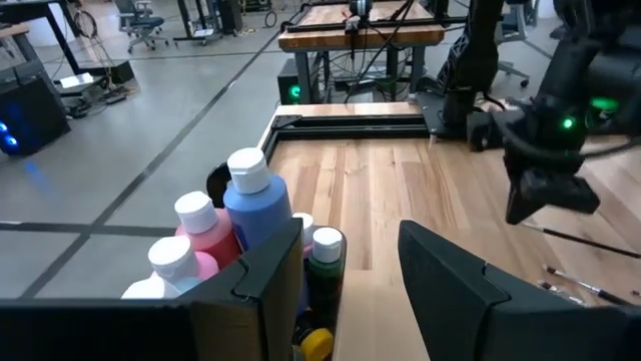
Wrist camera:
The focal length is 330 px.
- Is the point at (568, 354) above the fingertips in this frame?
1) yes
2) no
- 2
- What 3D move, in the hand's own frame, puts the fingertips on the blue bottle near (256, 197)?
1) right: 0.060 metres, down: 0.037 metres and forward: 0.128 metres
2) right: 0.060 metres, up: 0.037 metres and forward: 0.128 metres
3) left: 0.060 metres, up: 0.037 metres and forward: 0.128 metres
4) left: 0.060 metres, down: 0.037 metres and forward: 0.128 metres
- 4
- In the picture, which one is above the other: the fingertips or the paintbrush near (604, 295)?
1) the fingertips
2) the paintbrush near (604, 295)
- 1
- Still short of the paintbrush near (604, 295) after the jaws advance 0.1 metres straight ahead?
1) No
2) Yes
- 2
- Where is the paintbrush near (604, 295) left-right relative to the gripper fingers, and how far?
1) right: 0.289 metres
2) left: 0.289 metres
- 1
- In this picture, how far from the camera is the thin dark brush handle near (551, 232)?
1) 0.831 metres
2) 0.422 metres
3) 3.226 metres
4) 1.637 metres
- 2
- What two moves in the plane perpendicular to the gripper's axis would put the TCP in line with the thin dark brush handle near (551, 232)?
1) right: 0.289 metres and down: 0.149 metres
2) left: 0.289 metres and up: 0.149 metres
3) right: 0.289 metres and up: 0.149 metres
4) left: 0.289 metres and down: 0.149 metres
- 1
